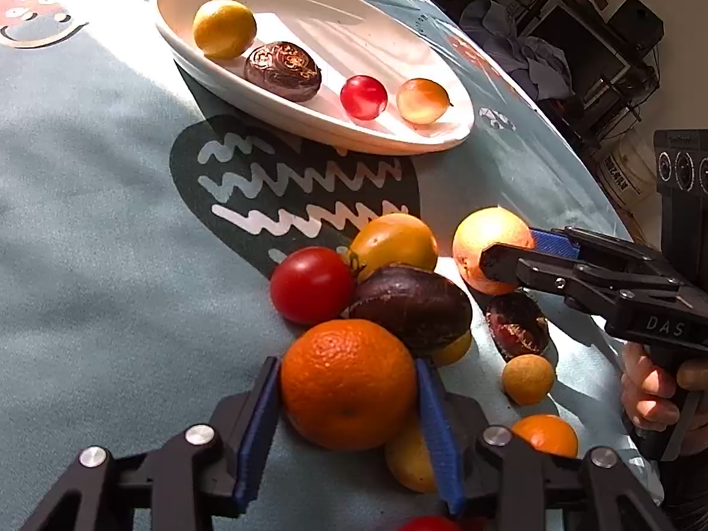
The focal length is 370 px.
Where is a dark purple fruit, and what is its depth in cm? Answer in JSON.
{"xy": [419, 305], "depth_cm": 11.8}
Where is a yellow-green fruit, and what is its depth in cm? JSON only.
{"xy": [224, 25], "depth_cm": 17.2}
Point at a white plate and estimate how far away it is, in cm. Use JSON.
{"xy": [345, 33], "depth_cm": 30.0}
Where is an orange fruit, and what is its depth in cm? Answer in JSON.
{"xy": [348, 382], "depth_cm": 10.1}
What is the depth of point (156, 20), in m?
0.146
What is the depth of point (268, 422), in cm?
9.4
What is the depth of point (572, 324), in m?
0.230
